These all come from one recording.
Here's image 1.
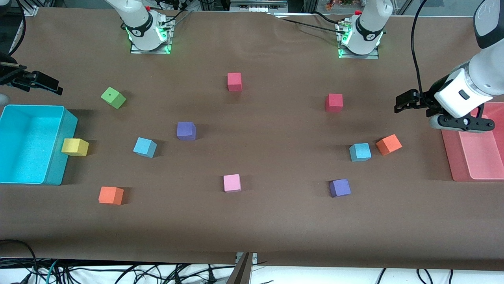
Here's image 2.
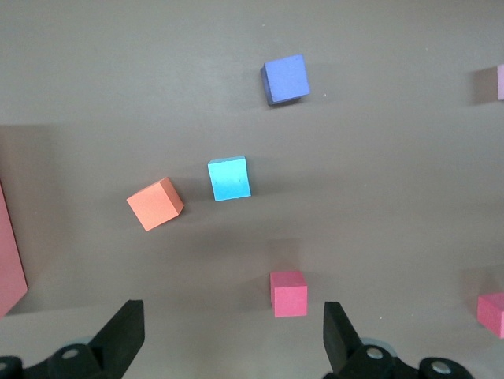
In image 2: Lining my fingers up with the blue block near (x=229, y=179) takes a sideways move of 0.029 metres to the left.
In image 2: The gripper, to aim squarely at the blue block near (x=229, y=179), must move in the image up.
